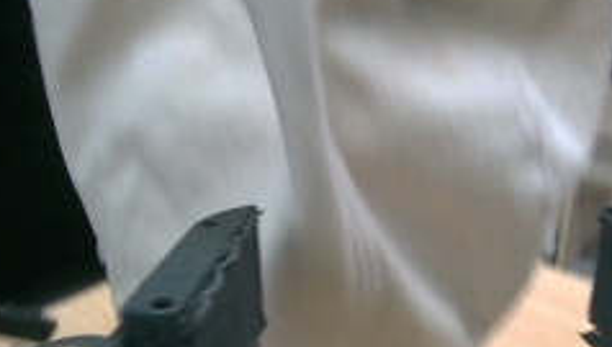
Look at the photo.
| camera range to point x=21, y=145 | 127 centimetres |
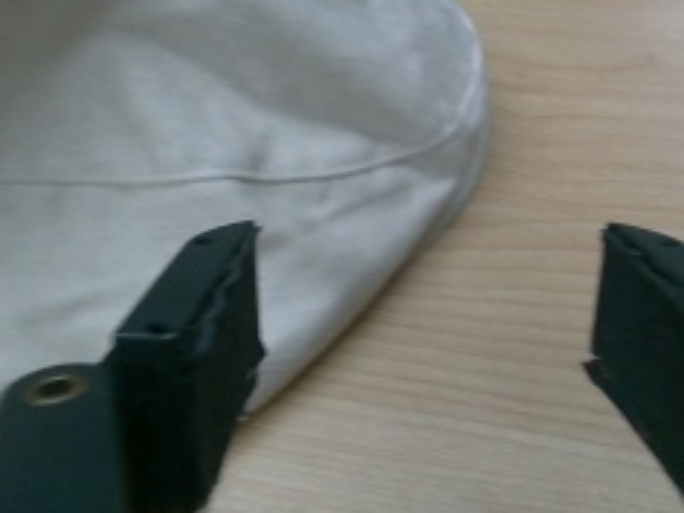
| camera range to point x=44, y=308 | 19 centimetres |
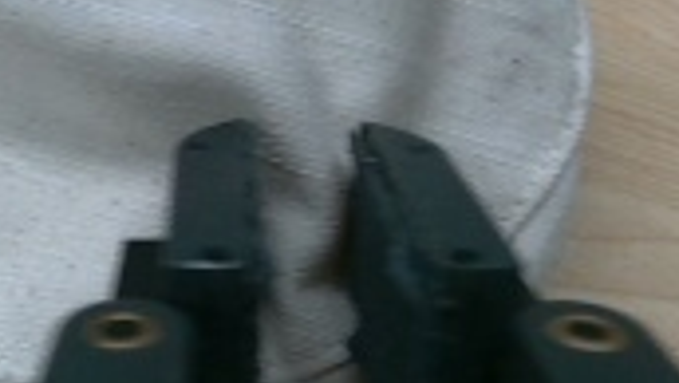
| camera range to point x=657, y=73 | 17 centimetres |
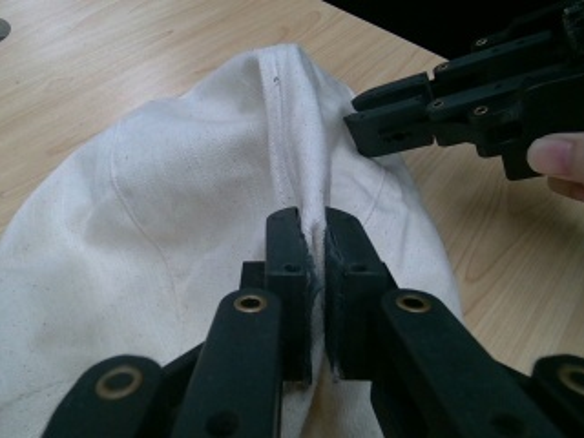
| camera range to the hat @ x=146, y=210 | 16 centimetres |
